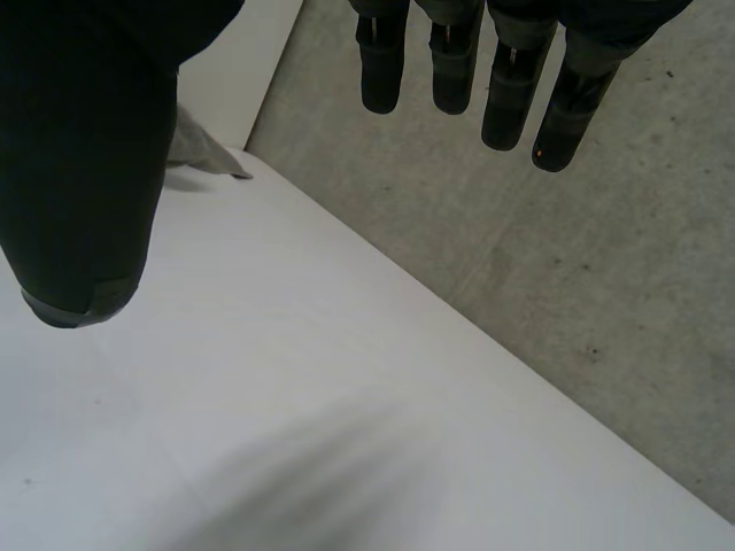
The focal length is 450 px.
the spot at (152,309) vs the spot at (195,134), which is further away
the spot at (195,134)

the spot at (172,412) vs the spot at (199,494), which is further away
the spot at (172,412)

the spot at (261,139) vs the spot at (441,383), which is further away
the spot at (261,139)

Compute the depth of the spot at (107,338) in camera coordinates.
~12.7 inches

What is the true 3D distance from the spot at (441,383) to the spot at (199,494)?
~11.9 inches

What distance is there between the spot at (152,309) and the spot at (172,412)?
~4.3 inches

